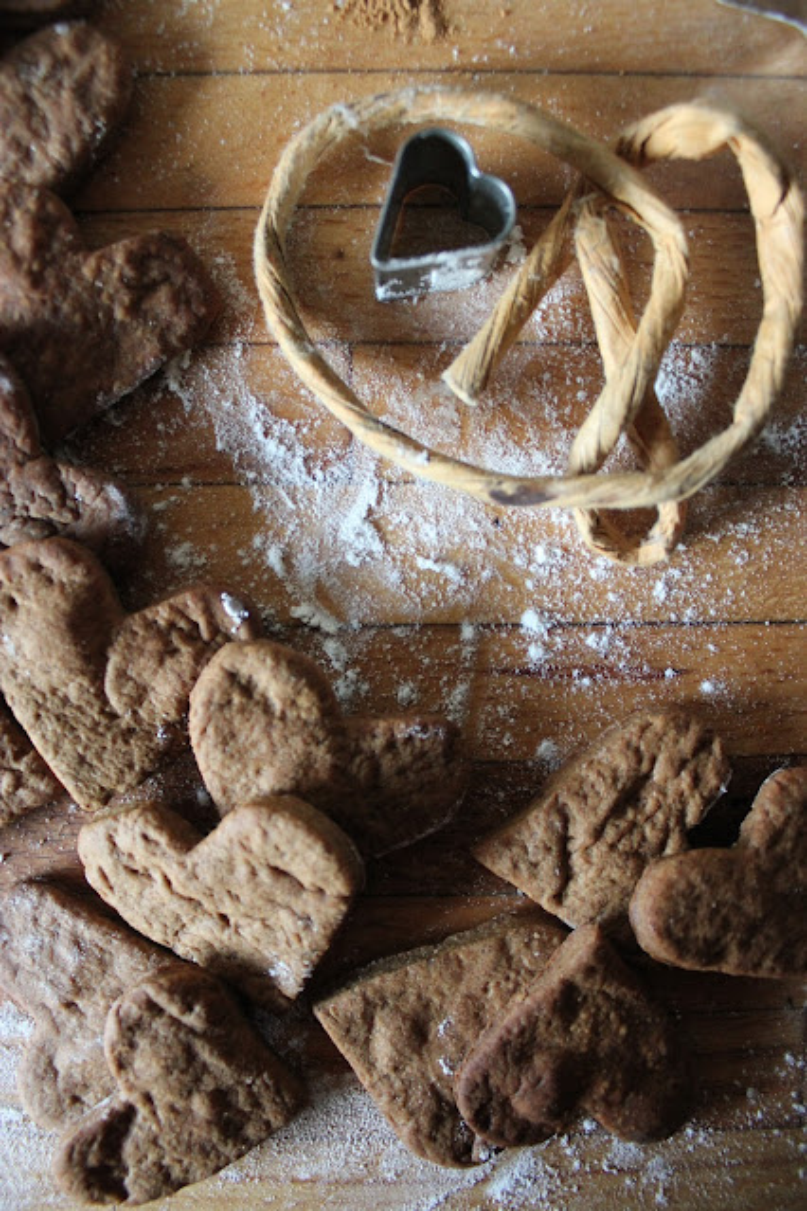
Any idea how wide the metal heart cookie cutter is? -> about 3.5 centimetres
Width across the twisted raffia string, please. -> about 11.3 centimetres
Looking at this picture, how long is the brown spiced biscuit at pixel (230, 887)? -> about 5.9 centimetres
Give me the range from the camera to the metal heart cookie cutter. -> about 31.2 centimetres
